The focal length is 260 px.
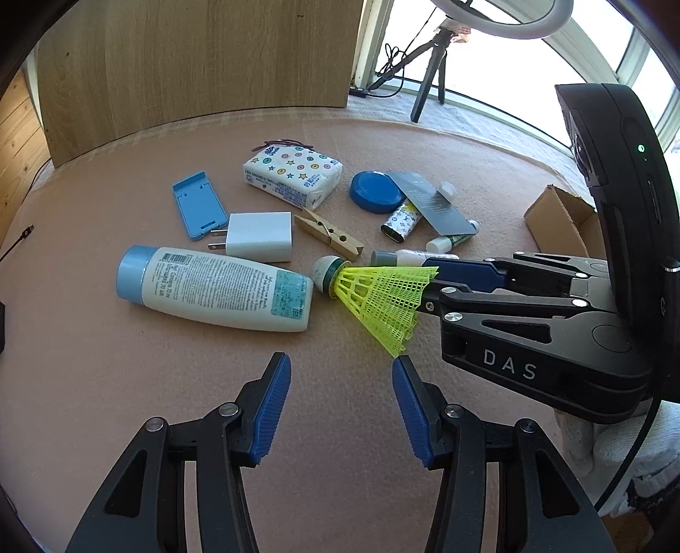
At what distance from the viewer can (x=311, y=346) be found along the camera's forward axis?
16.6 cm

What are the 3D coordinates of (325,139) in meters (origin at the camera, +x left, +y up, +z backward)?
(0.020, 0.181, -0.277)

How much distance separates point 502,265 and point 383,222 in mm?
116

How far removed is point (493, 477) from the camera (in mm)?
136

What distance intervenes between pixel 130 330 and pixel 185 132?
0.276 metres

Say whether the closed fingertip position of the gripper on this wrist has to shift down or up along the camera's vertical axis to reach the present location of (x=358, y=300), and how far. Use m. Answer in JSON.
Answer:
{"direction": "up", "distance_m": 0.029}

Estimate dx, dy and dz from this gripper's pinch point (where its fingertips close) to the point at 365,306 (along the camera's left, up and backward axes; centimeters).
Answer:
(-1.4, 2.5, -2.0)

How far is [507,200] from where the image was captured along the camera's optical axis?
0.958 ft

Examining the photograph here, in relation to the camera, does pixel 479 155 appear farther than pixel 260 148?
Yes

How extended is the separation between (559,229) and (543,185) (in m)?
0.232

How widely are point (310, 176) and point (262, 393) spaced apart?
0.568ft

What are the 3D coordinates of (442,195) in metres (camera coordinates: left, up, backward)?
(-0.103, 0.097, -0.243)

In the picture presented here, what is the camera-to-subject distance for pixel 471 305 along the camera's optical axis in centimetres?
9.8

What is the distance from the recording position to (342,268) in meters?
0.168

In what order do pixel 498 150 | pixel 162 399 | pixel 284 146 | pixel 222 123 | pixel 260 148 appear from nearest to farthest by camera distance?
pixel 162 399
pixel 284 146
pixel 260 148
pixel 222 123
pixel 498 150

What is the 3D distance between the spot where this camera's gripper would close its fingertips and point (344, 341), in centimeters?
4.1

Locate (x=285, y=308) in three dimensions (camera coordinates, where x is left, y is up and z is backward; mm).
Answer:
(34, -11, -154)

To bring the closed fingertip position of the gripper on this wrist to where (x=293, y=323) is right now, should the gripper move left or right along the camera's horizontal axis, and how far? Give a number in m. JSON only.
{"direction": "left", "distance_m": 0.029}

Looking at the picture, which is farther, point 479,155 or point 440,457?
point 479,155

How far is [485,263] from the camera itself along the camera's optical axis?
5.58 inches

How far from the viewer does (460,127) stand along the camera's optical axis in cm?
39.0

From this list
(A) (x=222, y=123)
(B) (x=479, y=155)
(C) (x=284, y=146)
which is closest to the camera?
(C) (x=284, y=146)

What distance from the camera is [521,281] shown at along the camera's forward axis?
0.130m

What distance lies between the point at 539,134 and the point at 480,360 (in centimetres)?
90.2

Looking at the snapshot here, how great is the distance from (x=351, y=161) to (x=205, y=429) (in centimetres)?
27.6

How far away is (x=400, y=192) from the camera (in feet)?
0.760

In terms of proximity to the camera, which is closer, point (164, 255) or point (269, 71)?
point (164, 255)
